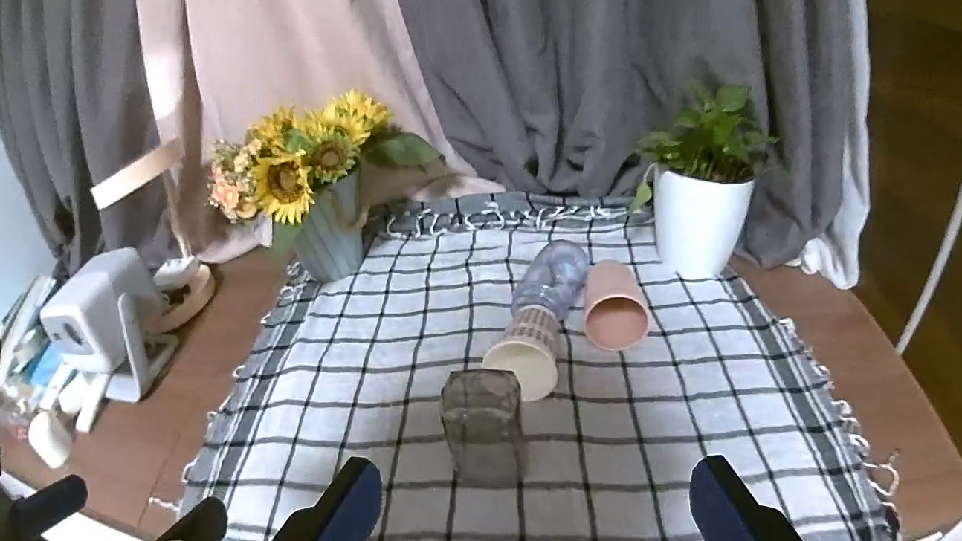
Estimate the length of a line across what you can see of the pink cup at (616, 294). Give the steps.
True size ≈ 11.0 cm
Opposite edges: (616, 261), (616, 351)
Size in pixels = 351 - 261 = 90 px
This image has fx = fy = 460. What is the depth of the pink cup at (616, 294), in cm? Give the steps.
Depth = focal length × true size / size in pixels = 460 × 11.0 / 90 = 56.2 cm
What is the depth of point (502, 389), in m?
0.362
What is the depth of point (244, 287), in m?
0.682
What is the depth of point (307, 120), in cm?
51.3
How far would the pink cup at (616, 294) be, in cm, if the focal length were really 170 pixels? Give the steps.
Depth = focal length × true size / size in pixels = 170 × 11.0 / 90 = 20.8 cm
